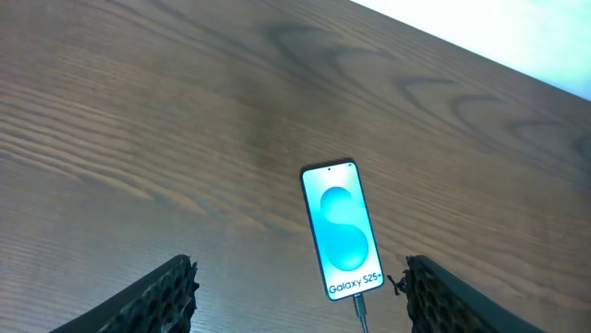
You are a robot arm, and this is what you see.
Q: How far forward is the phone at (352,272), measured from the fingertips along where the gripper points, in m?
A: About 0.194 metres.
Q: how far left-right is the phone at (352,272) relative to the hand
[m]
A: Roughly 0.064 metres right for the phone at (352,272).
